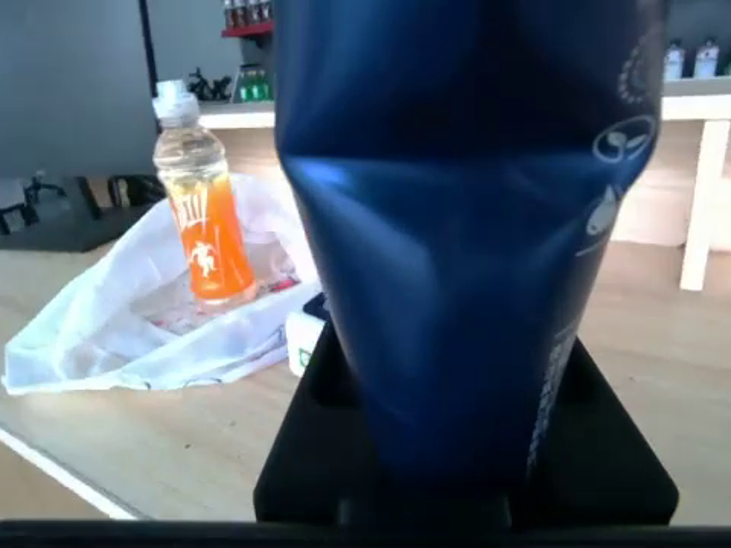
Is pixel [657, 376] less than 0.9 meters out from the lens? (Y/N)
Y

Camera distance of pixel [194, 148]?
0.503 meters

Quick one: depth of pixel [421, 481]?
0.068 meters

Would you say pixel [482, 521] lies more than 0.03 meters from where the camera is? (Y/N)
Y

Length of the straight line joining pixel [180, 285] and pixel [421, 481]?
0.592 meters

